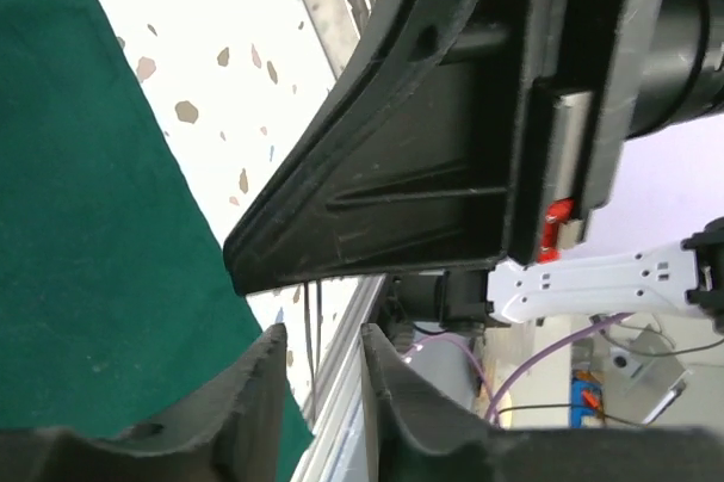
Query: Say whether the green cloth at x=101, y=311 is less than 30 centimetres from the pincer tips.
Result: Yes.
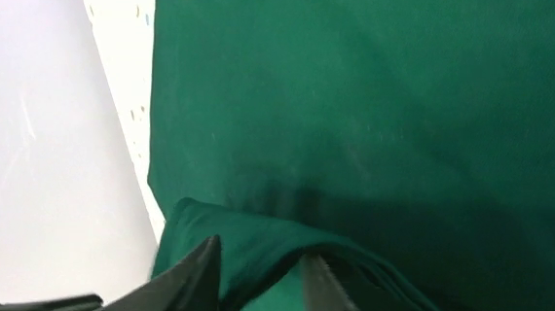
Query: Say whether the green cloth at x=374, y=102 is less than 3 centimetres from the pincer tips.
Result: No.
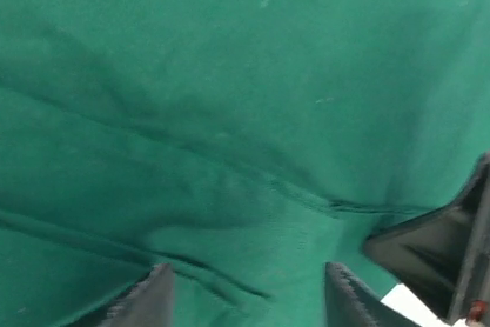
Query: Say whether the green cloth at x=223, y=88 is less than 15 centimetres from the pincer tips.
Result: Yes.
